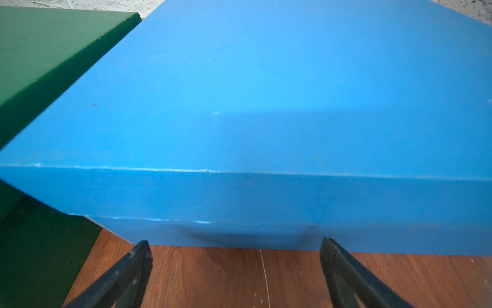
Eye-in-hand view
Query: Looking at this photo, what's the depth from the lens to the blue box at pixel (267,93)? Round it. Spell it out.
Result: Eight centimetres.
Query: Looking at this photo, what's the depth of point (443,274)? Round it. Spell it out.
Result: Fourteen centimetres.
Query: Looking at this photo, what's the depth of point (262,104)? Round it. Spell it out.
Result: Eight centimetres.
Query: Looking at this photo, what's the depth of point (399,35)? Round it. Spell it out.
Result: Twelve centimetres.
